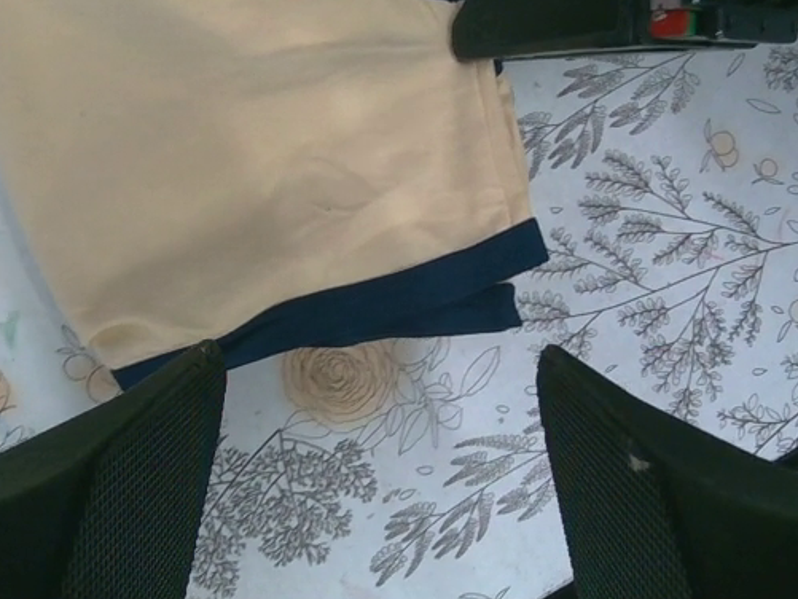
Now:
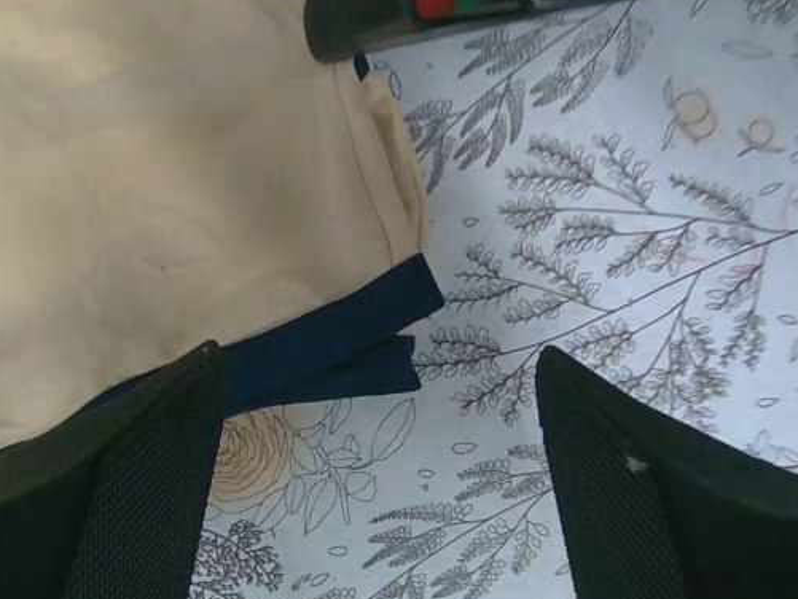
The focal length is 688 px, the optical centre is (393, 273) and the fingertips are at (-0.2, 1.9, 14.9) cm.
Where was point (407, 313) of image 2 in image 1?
[515, 266]
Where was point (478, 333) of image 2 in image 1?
[554, 298]
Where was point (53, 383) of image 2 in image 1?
[232, 295]
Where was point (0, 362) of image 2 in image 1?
[182, 275]
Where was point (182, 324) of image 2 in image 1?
[341, 255]
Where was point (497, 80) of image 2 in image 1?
[586, 103]
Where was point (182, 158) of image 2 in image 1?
[341, 124]
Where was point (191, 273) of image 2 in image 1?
[350, 216]
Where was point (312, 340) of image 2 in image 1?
[437, 281]
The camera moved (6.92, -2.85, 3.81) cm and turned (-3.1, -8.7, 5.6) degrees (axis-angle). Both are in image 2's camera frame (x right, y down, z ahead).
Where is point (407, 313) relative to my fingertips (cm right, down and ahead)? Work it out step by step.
In image 1: (515, 266)
Lens distortion: small
With the camera's turn undone = (515, 266) rotated by (3.1, 8.7, -5.6) degrees = (624, 210)
Disparity in x = 624 - 407 = 217 px
Pixels from centre = 624 - 393 = 231 px
Depth = (focal length × move right - pixels from centre × move ahead) / disparity = (688 × 6.92 - 231 × 3.81) / 217 = (4760.96 - 880.11) / 217 = 3880.85 / 217 = 17.9 cm
Right of the camera = (x - centre x) × depth / focal length = (407 - 393) × 17.9 / 688 = 0.4 cm
Down from the camera = (y - centre y) × depth / focal length = (313 - 273) × 17.9 / 688 = 1.0 cm
From the fingertips = (right, down, depth) - fingertips = (0.4, 1.0, 17.9) - (-0.2, 1.9, 14.9) = (0.6, -0.9, 3.0) cm
If I closed now, would that point be between the fingertips? no
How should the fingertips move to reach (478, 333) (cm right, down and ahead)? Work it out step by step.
In image 1: (554, 298)
Lens distortion: small
With the camera's turn undone = (554, 298) rotated by (3.1, 8.7, -5.6) degrees = (669, 239)
Disparity in x = 669 - 478 = 191 px
Pixels from centre = 669 - 393 = 276 px
Depth = (focal length × move right - pixels from centre × move ahead) / disparity = (688 × 6.92 - 276 × 3.81) / 191 = (4760.96 - 1051.56) / 191 = 3709.4 / 191 = 19.4 cm
Right of the camera = (x - centre x) × depth / focal length = (478 - 393) × 19.4 / 688 = 2.4 cm
Down from the camera = (y - centre y) × depth / focal length = (333 - 273) × 19.4 / 688 = 1.7 cm
From the fingertips = (right, down, depth) - fingertips = (2.4, 1.7, 19.4) - (-0.2, 1.9, 14.9) = (2.6, -0.2, 4.5) cm
If I closed now, would that point be between the fingertips? no
